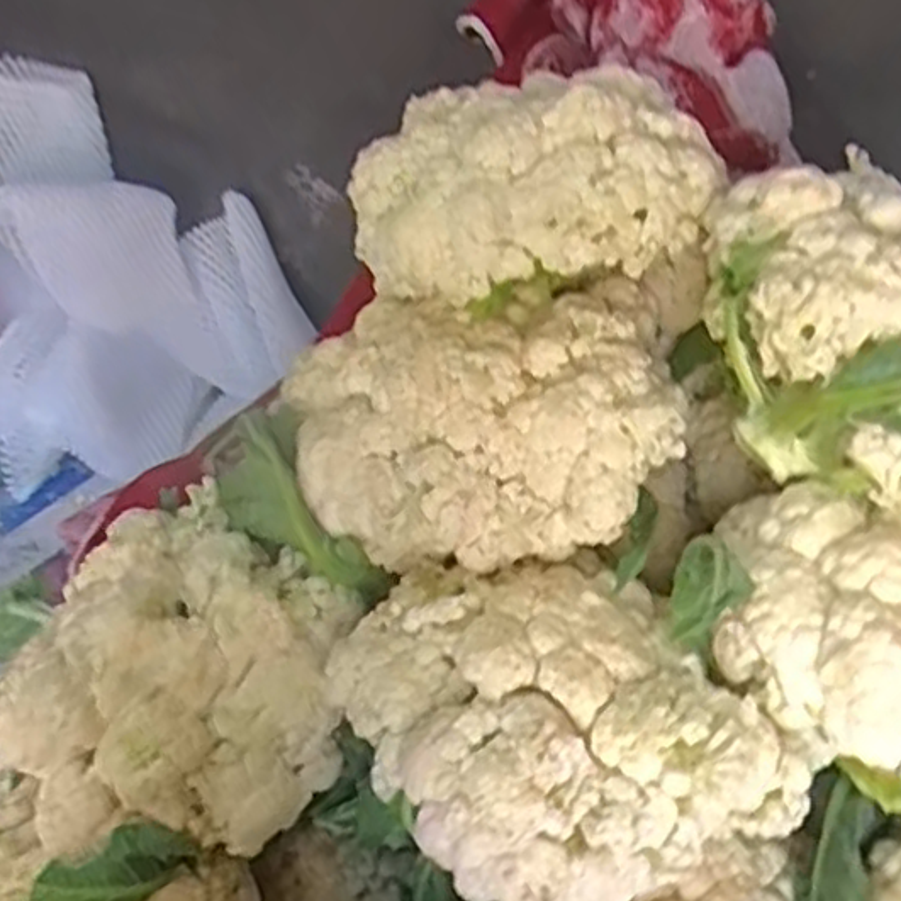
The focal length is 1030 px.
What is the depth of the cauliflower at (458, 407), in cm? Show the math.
Opposite edges: (282, 397), (686, 400)
Real size ~ 20.9 cm
Size in pixels = sqrt((686 - 282)**2 + (400 - 397)**2) = 404 px
Depth = focal length * real size / size in pixels = 1030 * 20.9 / 404 = 53.3 cm
